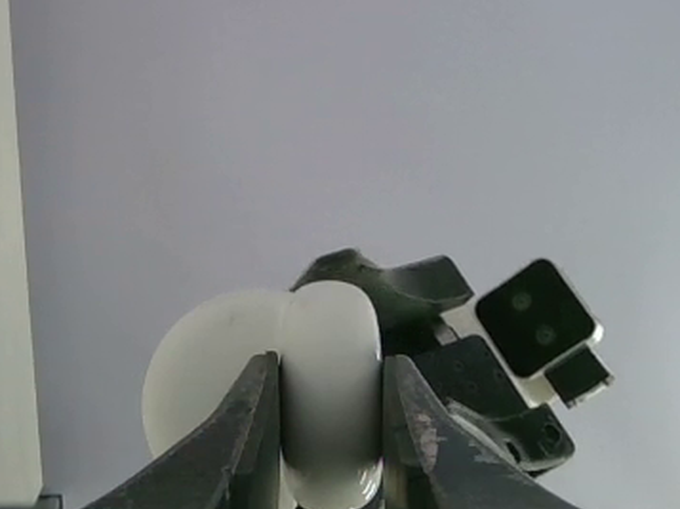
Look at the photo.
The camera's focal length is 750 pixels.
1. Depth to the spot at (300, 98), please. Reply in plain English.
Looks like 767 mm.
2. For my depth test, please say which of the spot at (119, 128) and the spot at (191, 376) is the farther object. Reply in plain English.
The spot at (119, 128), I'd say.
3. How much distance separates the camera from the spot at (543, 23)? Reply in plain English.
Somewhere near 804 mm.
